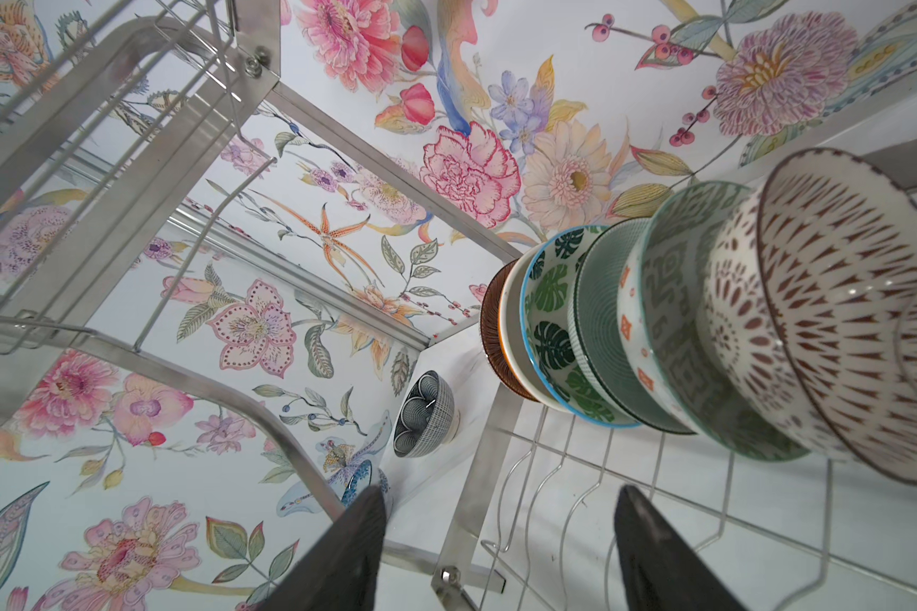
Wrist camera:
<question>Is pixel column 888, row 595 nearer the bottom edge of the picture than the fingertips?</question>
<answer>Yes.</answer>
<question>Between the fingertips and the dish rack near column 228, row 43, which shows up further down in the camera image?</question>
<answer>The fingertips are further down in the camera image.</answer>
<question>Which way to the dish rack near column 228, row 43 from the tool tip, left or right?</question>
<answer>It's left for the dish rack near column 228, row 43.</answer>
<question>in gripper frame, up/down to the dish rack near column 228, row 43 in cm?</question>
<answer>About 12.6 cm up.</answer>
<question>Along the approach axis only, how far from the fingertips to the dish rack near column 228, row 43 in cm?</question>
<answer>Roughly 22.9 cm ahead of the tips.</answer>
